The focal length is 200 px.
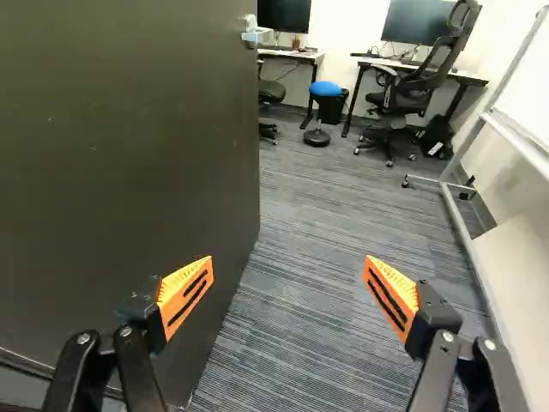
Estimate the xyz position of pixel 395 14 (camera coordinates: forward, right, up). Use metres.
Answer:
(1.991, 1.132, 2.011)

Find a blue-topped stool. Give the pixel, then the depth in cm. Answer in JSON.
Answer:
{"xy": [325, 89], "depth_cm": 195.2}

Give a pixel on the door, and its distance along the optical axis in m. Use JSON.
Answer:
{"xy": [128, 155], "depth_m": 0.302}

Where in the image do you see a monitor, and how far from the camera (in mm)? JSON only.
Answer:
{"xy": [284, 13], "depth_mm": 2256}

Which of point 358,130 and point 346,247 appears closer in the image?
point 346,247

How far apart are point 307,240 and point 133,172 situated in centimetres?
112.1

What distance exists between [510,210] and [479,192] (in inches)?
15.93

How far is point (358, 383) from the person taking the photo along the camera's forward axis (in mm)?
823

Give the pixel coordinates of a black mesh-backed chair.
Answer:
[437,64]

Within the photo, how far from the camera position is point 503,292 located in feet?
3.29

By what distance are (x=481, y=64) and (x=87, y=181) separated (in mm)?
3328

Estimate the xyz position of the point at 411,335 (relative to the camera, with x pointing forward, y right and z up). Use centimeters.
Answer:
(11.5, 7.3, -6.8)

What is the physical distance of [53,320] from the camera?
245 millimetres

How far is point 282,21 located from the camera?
2315 mm

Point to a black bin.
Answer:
[332, 111]

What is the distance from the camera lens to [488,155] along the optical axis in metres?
1.68

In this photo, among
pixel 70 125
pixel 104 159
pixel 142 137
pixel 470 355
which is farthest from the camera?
pixel 142 137

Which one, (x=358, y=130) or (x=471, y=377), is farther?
(x=358, y=130)

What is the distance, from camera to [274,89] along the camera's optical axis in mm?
1984

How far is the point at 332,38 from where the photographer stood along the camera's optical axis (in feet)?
8.03

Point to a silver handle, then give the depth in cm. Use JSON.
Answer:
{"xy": [257, 36], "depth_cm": 57.1}

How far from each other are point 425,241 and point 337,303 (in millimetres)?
824

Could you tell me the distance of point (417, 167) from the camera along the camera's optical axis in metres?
2.12
